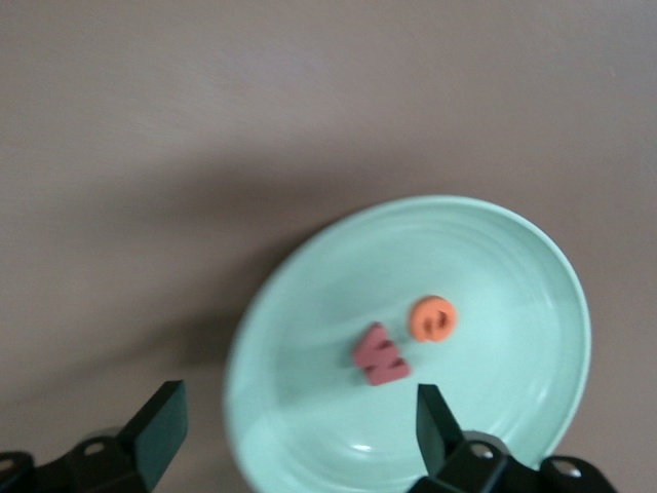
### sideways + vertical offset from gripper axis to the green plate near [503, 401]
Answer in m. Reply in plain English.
The sideways and vertical offset from the gripper's axis to the green plate near [503, 401] is 0.116 m right and 0.041 m down.

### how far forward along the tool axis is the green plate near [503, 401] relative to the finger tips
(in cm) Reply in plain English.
The approach depth from the fingertips to the green plate near [503, 401] is about 6.9 cm.

